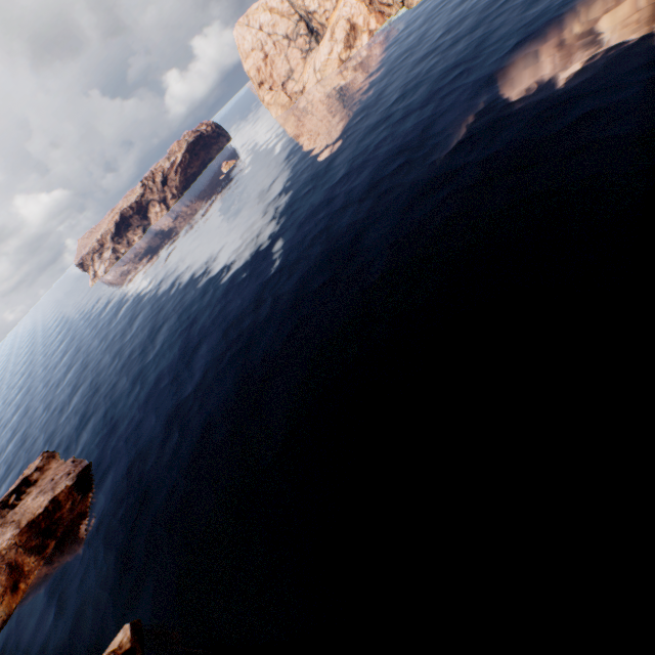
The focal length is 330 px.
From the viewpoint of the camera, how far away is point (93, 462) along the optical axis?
4747cm

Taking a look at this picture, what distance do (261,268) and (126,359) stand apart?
36.1m

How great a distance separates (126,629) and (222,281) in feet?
151

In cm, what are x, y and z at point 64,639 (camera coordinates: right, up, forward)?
(-2407, -2858, 3003)

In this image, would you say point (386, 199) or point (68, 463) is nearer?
point (386, 199)

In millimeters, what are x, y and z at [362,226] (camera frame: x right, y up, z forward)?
(4373, 12486, 40562)

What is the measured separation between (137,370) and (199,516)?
124 feet

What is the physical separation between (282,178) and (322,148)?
10839 millimetres

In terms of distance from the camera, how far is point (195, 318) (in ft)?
183

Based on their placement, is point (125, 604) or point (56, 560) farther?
point (56, 560)

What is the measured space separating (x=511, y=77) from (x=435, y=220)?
78.7 ft

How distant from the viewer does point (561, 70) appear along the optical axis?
1369 inches

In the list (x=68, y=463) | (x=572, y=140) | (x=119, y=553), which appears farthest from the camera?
(x=68, y=463)

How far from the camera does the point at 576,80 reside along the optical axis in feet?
106

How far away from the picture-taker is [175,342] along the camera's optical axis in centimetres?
5506

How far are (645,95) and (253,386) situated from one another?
140 feet

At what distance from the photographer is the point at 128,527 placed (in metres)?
33.9

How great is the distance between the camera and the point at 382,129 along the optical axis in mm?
54781

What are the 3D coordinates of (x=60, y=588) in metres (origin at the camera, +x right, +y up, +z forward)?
(-28.31, -27.77, 34.78)

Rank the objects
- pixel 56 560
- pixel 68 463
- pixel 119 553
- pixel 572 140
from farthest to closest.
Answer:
pixel 68 463 → pixel 56 560 → pixel 119 553 → pixel 572 140

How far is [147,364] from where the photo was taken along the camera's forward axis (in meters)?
56.8

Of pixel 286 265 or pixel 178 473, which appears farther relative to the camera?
pixel 286 265

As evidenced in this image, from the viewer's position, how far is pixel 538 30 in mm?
42500
